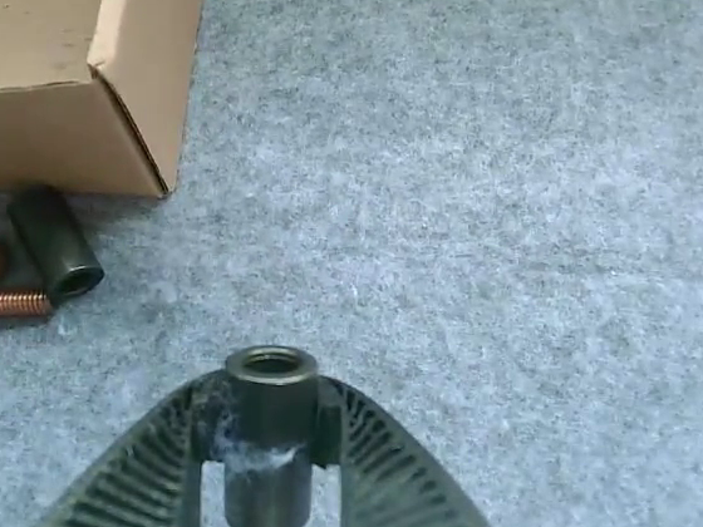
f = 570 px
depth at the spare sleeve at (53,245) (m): 0.179
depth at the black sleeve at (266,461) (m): 0.108
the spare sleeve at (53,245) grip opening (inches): 0.7
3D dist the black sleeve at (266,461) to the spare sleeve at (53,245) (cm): 11.4
